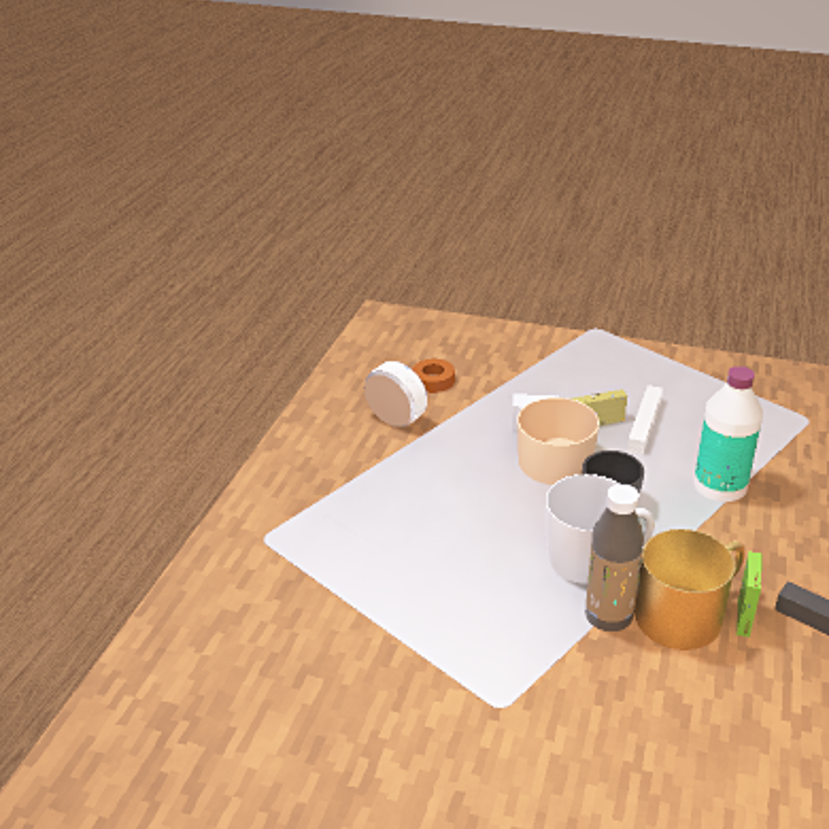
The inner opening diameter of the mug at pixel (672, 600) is 91 millimeters.
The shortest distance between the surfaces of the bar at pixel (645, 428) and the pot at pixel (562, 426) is 48 millimeters.
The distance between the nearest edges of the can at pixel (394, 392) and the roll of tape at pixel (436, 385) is 59 millimeters.
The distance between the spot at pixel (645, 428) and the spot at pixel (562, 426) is 109 millimeters.
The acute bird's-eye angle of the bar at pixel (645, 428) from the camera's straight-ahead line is 23 degrees.
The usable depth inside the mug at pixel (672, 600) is 82 millimeters.
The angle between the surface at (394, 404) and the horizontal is 90 degrees.
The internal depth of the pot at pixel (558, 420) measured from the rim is 61 millimeters.
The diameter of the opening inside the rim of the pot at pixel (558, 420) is 99 millimeters.
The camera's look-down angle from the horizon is 35 degrees.
